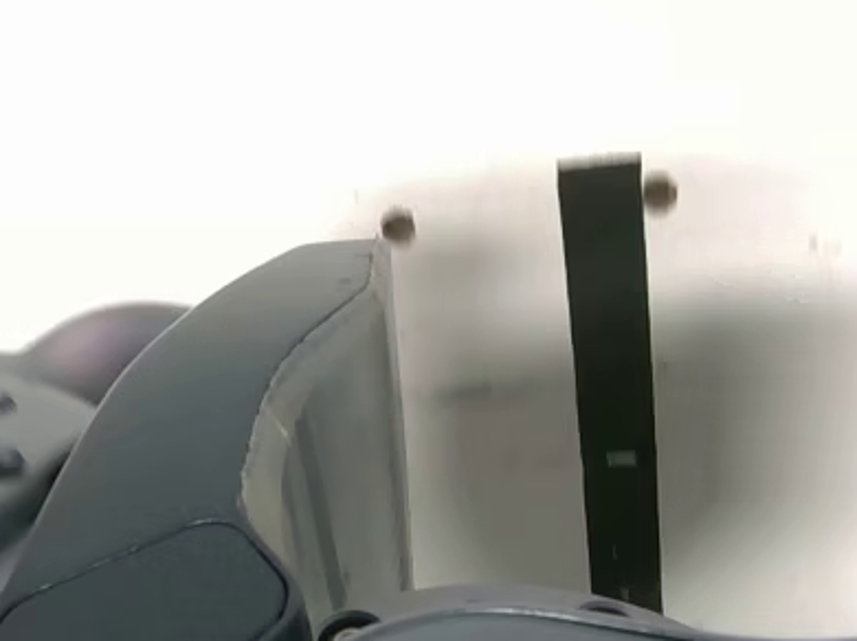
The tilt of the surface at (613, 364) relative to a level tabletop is 0 deg.
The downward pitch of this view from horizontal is 72 deg.
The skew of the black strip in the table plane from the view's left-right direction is 82 deg.
